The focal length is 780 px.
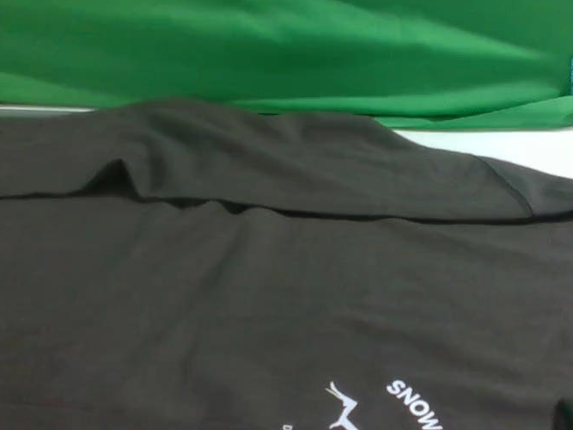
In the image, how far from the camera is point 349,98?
0.696 metres

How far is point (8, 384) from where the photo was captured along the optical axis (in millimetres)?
407

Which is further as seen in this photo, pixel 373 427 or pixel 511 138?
pixel 511 138

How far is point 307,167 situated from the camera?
0.602 meters

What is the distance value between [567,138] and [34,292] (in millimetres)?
420

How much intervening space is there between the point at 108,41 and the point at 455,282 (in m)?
0.402

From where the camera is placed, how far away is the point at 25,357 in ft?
1.399

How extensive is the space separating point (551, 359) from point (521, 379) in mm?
24

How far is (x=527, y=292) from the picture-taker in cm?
44.2

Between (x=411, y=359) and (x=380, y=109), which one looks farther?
(x=380, y=109)

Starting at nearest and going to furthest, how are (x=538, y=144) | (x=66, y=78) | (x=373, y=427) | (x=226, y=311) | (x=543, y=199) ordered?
(x=373, y=427)
(x=226, y=311)
(x=543, y=199)
(x=538, y=144)
(x=66, y=78)

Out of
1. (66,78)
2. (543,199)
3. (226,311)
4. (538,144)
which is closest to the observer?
(226,311)

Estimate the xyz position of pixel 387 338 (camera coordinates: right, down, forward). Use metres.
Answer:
(0.054, 0.067, 0.417)

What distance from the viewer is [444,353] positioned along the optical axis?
0.400m

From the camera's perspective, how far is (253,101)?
0.712m

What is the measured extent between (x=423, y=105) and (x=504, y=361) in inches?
13.20

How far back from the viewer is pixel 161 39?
69.6cm

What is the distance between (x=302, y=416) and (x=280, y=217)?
0.644 ft

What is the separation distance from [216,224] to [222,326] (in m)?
0.112

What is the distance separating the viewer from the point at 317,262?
488mm

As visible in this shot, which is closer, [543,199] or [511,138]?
[543,199]

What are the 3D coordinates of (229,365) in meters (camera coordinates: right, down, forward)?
(-0.029, 0.078, 0.406)

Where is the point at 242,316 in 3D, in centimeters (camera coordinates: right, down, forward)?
(-2.5, 5.7, 44.5)
